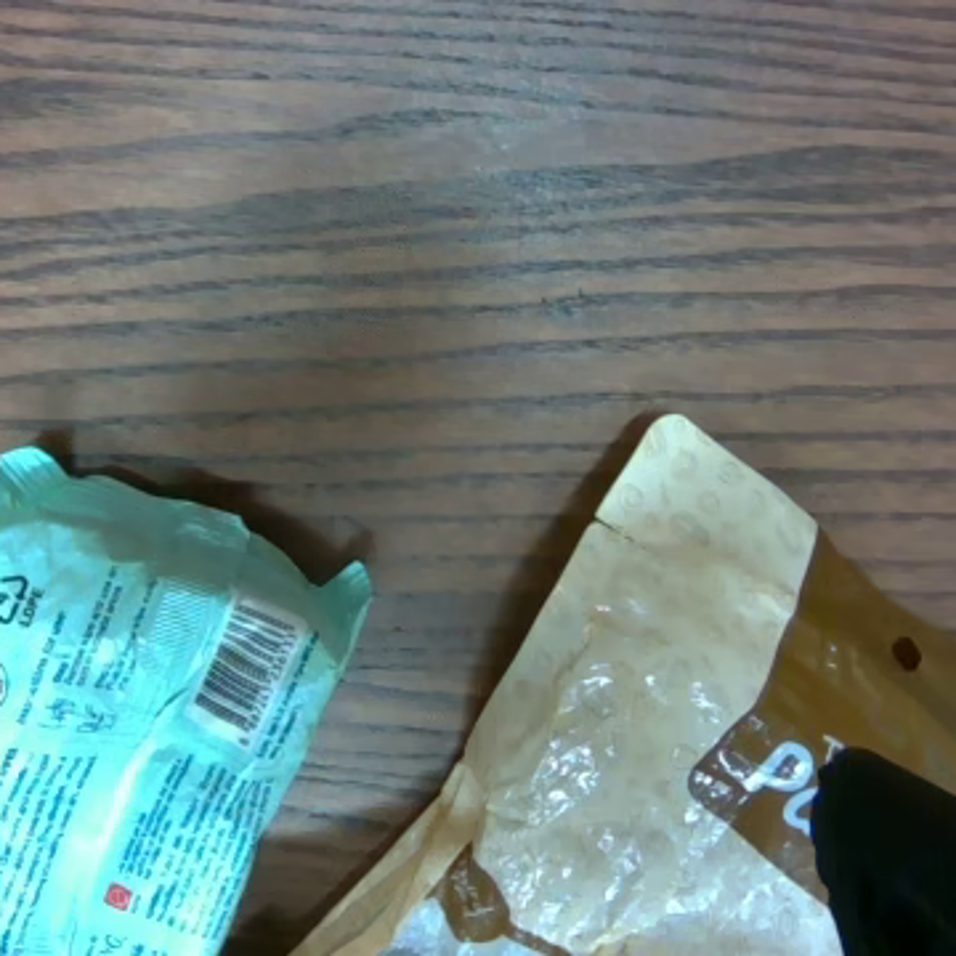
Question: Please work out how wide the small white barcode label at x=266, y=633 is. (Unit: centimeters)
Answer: Around 1.4 centimetres, I'd say.

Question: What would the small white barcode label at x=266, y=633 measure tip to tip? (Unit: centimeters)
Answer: Roughly 2.8 centimetres.

